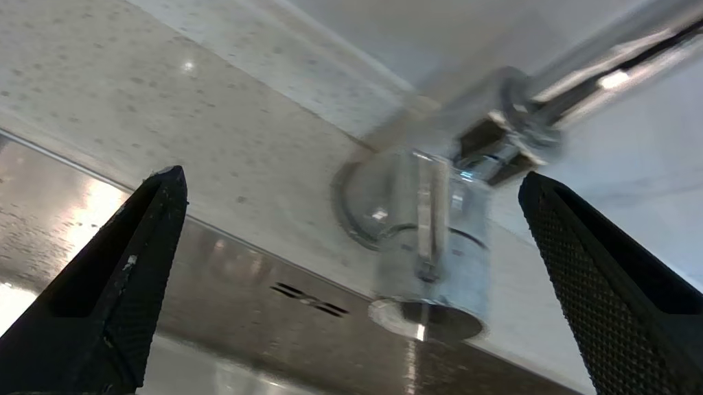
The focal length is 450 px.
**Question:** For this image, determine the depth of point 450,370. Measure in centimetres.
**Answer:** Around 34.2 centimetres.

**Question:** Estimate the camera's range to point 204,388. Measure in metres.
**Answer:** Around 0.395 metres.

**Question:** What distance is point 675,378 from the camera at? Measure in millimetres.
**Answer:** Around 75 millimetres.

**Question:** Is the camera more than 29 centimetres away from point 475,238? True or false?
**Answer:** False.

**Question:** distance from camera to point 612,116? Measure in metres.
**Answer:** Around 0.256 metres.

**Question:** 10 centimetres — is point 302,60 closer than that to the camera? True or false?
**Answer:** False.

